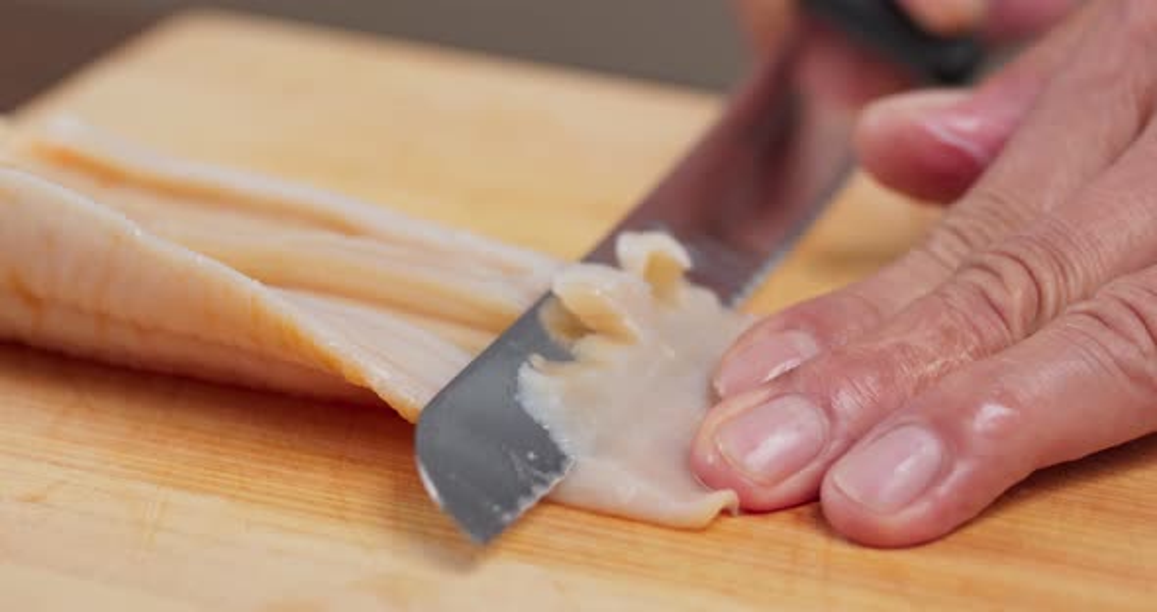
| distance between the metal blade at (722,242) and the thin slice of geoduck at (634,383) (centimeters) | 6.9 |
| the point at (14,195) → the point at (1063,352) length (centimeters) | 15.3 |
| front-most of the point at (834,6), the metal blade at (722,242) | metal blade at (722,242) |
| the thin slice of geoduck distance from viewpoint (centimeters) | 33.3 |
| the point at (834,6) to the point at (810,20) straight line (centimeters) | 0.7 |
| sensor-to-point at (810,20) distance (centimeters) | 46.4 |
